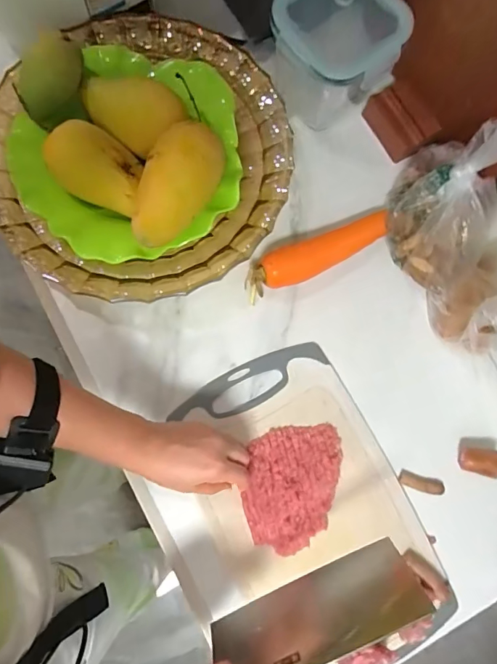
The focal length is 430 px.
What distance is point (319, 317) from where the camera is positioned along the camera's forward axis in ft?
1.799

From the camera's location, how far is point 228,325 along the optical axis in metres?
0.523

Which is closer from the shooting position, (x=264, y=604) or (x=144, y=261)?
(x=264, y=604)

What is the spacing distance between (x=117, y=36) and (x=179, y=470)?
0.545 m

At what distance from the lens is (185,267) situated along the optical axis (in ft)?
1.644

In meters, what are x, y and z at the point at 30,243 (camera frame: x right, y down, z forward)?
(-0.247, -0.100, 0.482)

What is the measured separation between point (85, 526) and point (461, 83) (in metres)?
1.332

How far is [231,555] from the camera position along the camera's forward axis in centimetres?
45.3

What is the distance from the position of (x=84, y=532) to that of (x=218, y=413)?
3.268 feet

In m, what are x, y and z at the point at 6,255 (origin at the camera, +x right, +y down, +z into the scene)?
(-0.784, -0.244, 1.366)

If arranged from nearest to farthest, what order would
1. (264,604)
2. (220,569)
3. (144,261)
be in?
(264,604) → (220,569) → (144,261)

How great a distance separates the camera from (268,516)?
1.491ft

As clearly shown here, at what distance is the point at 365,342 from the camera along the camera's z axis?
0.563 metres

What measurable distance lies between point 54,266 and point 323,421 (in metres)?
0.350

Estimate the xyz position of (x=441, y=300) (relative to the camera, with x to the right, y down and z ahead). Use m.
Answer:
(0.223, -0.035, 0.517)

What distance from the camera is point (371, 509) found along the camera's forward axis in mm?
474

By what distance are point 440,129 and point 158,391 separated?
18.87 inches

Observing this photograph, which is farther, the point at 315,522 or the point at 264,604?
the point at 315,522

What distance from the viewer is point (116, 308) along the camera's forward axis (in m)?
0.513

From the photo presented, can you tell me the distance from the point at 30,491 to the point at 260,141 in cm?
49.5

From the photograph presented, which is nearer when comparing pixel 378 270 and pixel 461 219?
pixel 461 219

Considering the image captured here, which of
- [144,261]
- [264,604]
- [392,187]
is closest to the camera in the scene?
[264,604]

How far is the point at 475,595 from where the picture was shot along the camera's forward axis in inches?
18.22
